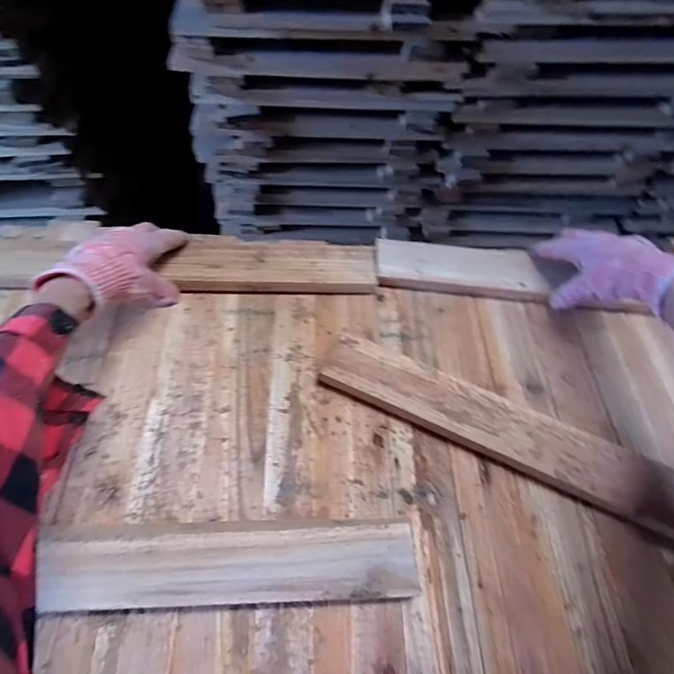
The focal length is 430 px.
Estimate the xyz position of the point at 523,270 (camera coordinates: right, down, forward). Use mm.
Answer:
(234, -84, 553)

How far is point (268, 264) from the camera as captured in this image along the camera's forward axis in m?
0.518

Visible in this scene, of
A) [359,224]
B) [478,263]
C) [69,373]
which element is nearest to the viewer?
[69,373]

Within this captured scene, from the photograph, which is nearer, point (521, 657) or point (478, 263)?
point (521, 657)

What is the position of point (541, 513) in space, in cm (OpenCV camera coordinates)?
(19.2, 16.7, 41.3)

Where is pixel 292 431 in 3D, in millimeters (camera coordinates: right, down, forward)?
(-46, 97, 434)

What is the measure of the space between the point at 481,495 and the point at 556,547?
3.01 inches

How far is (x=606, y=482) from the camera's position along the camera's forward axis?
1.359 feet

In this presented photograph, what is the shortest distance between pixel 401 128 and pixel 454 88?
0.112 meters

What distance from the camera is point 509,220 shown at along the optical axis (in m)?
1.065

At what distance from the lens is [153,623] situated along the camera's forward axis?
1.107ft

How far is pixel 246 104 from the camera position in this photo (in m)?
0.774

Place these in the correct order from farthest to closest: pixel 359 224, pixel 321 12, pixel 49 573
pixel 359 224, pixel 321 12, pixel 49 573

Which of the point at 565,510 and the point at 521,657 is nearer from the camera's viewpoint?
the point at 521,657

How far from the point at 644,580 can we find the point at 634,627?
1.64 inches

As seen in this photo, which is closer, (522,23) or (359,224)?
(522,23)

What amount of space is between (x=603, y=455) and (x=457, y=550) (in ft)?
0.568

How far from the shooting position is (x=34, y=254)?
51.9 centimetres

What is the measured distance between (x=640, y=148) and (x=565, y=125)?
191 mm

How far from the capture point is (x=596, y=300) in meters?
0.488

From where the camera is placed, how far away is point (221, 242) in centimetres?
55.8

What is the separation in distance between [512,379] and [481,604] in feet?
0.744

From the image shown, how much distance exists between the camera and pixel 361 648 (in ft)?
1.129
